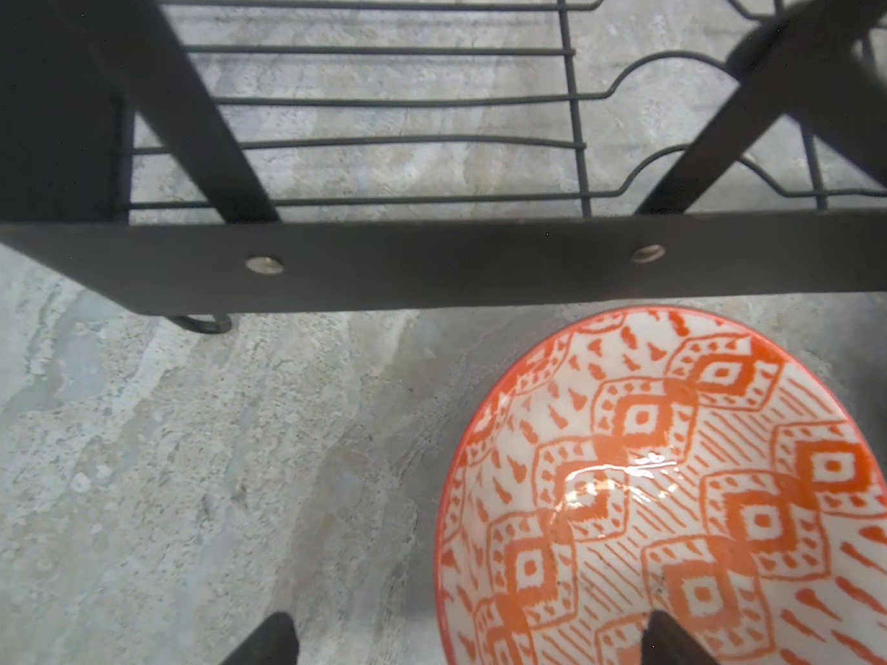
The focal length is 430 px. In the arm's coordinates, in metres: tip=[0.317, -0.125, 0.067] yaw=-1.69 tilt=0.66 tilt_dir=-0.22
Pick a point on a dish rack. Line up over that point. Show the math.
Dish rack: pixel (91, 51)
Where the gripper would land: (465, 634)
Error right in the image: about -0.051 m
Error up in the image: about 0.082 m
Image right, in the arm's axes = (cos(yaw), sin(yaw)) = (cos(-1.69), sin(-1.69)) = (-0.119, -0.993)
Image up, in the arm's axes = (-sin(yaw), cos(yaw)) = (0.993, -0.119)
Move = error right * image right + error up * image up = -0.051 * (-0.119, -0.993) + 0.082 * (0.993, -0.119) = (0.087, 0.041) m
Target = tip + move = (0.317, -0.125) + (0.087, 0.041) = (0.404, -0.084) m
Length of the move = sqrt(0.087^2 + 0.041^2) = 0.096 m
Lined up before the move (within 0.02 m)? 0.096 >= 0.02, so no
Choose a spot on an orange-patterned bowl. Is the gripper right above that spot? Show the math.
Orange-patterned bowl: pixel (666, 475)
Where the gripper would land: (465, 634)
Error right in the image: about 0.070 m
Error up in the image: about 0.033 m
Image right, in the arm's axes = (cos(yaw), sin(yaw)) = (cos(-1.69), sin(-1.69)) = (-0.119, -0.993)
Image up, in the arm's axes = (-sin(yaw), cos(yaw)) = (0.993, -0.119)
Move = error right * image right + error up * image up = 0.070 * (-0.119, -0.993) + 0.033 * (0.993, -0.119) = (0.024, -0.073) m
Target = tip + move = (0.317, -0.125) + (0.024, -0.073) = (0.341, -0.198) m
Length of the move = sqrt(0.024^2 + (-0.073)^2) = 0.077 m
Lined up (within 0.02 m)? 0.077 >= 0.02, so no
